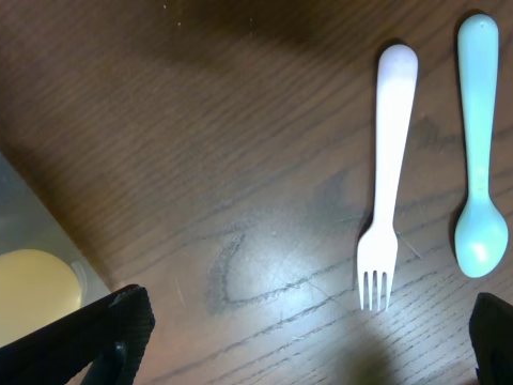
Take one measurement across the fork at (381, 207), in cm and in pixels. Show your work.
Actual span ≈ 16.6 cm
Edge pixels: (370, 309), (400, 45)
Span in the image = √((400 - 370)² + (309 - 45)²) = 266 px
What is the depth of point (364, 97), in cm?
20.0
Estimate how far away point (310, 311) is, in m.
0.235
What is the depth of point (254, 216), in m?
0.218
